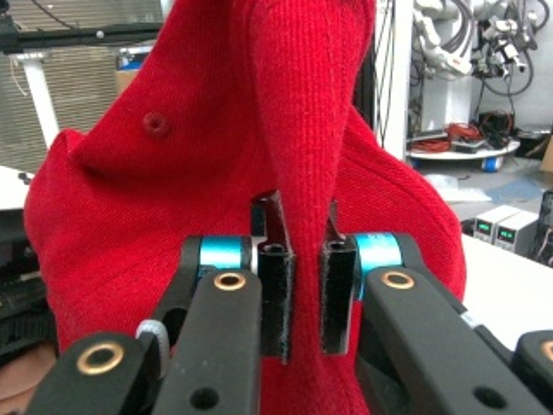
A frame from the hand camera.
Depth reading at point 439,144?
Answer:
Around 279.8cm
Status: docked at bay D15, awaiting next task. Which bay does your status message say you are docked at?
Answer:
Bay D15
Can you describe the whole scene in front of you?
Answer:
A red knitted cloth hangs in folds between the black jaws of my gripper, filling much of the view. Behind it are white work surfaces, window blinds on the left, and robotic equipment with cables on the right. A couple of small boxy devices with green displays sit on the right-hand side.
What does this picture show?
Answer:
My gripper's two jaws are pinching a piece of red knitted fabric in a cluttered lab-like room.
